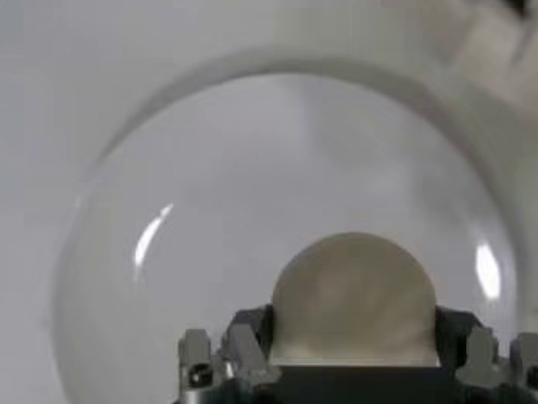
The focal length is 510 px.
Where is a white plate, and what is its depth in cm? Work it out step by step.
Pixel: (283, 159)
Edges: (55, 336), (470, 165)
Apparent size = sqrt((470 - 55)**2 + (336 - 165)**2) = 449 px
Actual size ~ 30.1 cm
Depth = focal length * actual size / apparent size = 510 * 30.1 / 449 = 34.2 cm
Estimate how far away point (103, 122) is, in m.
0.347
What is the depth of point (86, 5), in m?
0.340
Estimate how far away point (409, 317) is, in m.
0.216
